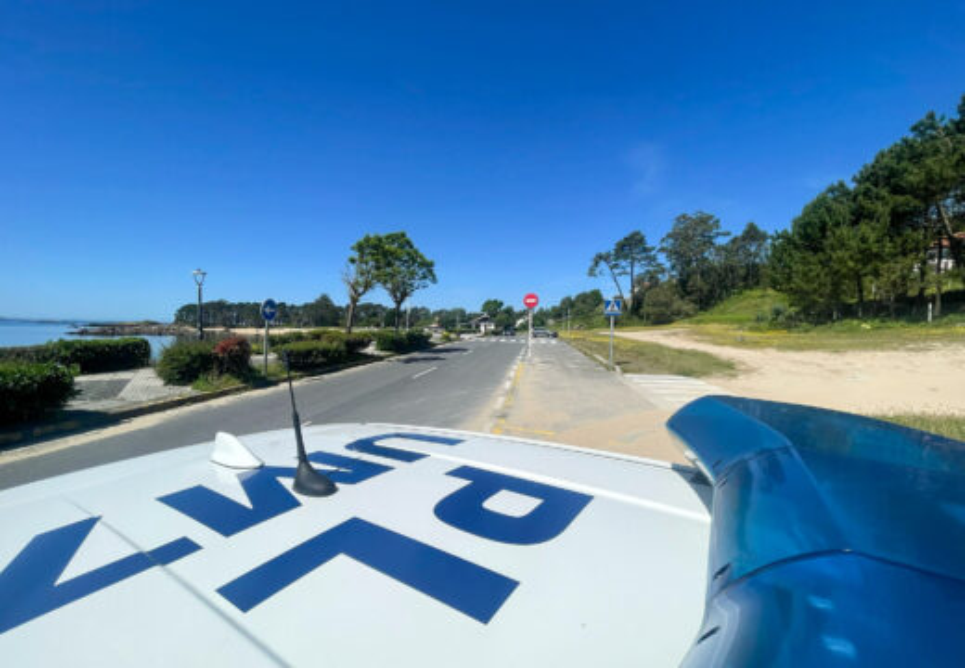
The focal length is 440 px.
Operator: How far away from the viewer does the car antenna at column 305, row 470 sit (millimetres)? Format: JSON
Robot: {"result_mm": 648}
